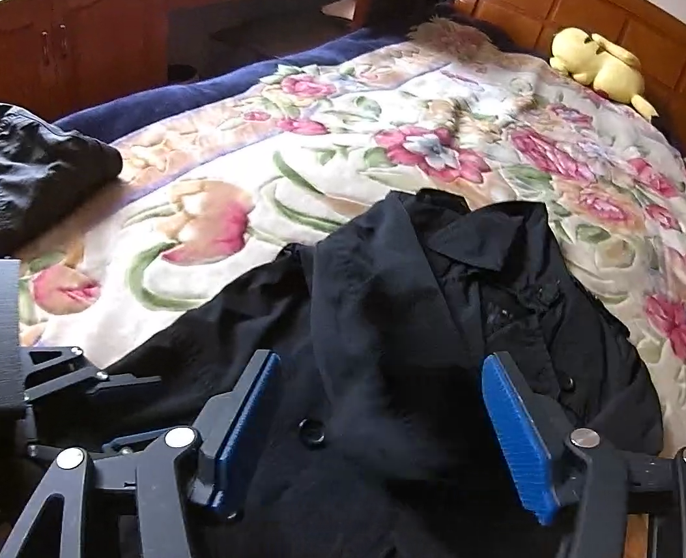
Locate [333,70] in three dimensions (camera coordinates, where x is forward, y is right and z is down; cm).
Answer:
(110.2, -3.8, -60.2)

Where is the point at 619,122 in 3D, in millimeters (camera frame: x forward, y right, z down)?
(1151, 960, -548)

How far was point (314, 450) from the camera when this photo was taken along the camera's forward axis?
0.387 m

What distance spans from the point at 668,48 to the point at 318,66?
4.512 ft

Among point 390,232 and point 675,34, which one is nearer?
point 390,232

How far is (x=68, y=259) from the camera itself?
497mm

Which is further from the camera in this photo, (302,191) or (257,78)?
(257,78)

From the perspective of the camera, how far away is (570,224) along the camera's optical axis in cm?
77.8

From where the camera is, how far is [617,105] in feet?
3.913

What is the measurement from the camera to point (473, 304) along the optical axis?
0.563 m

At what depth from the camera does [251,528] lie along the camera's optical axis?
12.72 inches

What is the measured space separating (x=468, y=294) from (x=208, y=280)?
1.183 feet

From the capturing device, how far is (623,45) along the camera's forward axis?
1.172 meters

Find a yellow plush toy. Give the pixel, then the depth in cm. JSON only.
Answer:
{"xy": [599, 62], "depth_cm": 117.1}

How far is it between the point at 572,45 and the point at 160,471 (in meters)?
1.699

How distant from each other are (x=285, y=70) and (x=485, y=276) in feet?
2.692

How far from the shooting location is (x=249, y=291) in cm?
48.9

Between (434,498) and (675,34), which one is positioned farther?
(675,34)
